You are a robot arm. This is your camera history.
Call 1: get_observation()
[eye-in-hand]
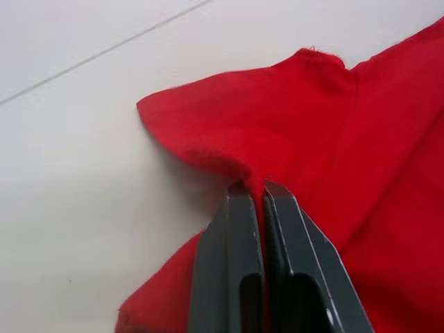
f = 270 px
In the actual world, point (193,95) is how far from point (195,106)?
about 0.9 cm

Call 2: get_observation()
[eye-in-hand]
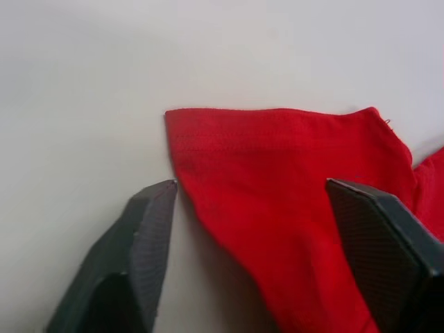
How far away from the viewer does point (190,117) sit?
about 11.2 cm

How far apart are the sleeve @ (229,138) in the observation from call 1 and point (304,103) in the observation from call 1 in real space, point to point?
about 5.2 cm

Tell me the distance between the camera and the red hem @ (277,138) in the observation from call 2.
about 12.0 cm

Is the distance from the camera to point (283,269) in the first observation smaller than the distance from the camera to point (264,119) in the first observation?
yes

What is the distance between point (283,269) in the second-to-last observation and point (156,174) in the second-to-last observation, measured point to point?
about 8.7 cm

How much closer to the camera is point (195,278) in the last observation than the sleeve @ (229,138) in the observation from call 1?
2.6 cm

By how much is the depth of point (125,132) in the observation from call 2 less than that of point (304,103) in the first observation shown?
4.1 cm

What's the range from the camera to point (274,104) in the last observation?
about 13.0 cm

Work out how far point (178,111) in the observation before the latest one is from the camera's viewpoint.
about 14.0 cm

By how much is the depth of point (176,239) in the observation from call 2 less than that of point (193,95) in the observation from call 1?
5.0 cm

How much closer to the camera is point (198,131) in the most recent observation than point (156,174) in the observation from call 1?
2.0 cm

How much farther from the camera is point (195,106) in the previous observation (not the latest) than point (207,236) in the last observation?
4.0 cm

